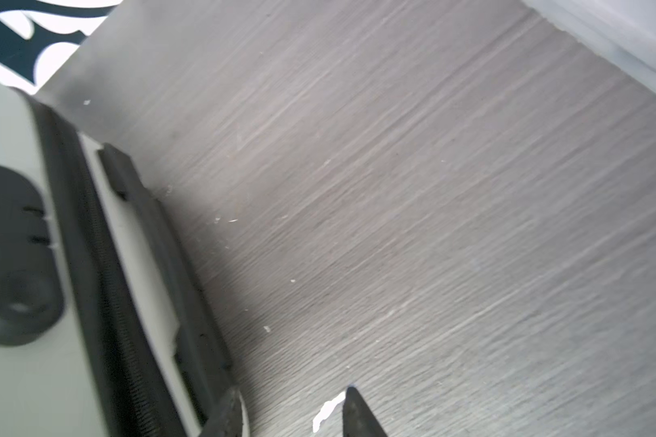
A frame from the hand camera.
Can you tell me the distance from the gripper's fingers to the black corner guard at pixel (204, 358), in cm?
9.0 centimetres
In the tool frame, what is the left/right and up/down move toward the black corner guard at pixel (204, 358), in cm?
left: 5.4 centimetres and down: 4.5 centimetres
